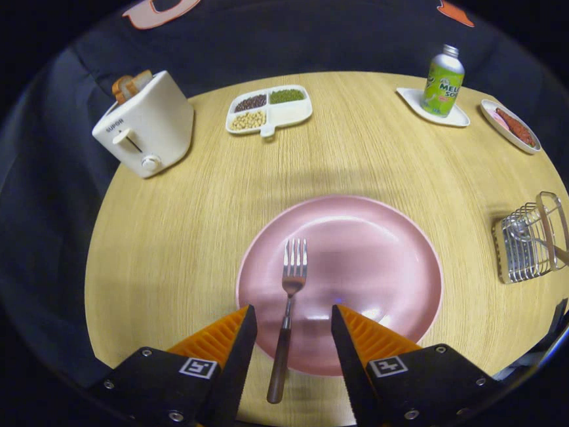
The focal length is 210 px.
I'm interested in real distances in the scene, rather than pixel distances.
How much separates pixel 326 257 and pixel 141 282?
0.884 ft

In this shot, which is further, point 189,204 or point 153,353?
point 189,204

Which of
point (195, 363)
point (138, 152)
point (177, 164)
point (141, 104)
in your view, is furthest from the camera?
point (177, 164)

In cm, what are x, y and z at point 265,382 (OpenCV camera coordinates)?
(-2.4, 21.5, 16.5)

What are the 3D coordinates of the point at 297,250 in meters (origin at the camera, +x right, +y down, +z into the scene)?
(0.014, 0.044, 0.222)

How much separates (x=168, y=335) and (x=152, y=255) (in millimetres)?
135

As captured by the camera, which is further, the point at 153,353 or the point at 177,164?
the point at 177,164

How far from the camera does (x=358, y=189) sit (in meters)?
0.254

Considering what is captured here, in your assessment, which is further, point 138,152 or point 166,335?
point 138,152

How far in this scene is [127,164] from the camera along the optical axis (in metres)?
0.280

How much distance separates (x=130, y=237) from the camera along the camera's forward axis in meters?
0.298

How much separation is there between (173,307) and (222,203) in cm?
17.7

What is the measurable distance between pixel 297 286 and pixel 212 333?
0.381ft

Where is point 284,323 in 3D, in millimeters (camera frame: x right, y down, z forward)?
(-1, 113, 169)

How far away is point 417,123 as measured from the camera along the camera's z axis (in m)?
0.290

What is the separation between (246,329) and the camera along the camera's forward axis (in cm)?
11.4

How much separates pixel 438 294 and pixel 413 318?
0.037 m

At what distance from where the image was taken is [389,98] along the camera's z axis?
1.097 feet

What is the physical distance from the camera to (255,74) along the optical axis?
501mm

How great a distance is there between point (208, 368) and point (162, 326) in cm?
23.0

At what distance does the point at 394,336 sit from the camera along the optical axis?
8.8 centimetres

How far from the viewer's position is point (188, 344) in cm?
8.5

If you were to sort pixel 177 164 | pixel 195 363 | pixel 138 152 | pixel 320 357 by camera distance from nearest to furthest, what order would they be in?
pixel 195 363 → pixel 320 357 → pixel 138 152 → pixel 177 164
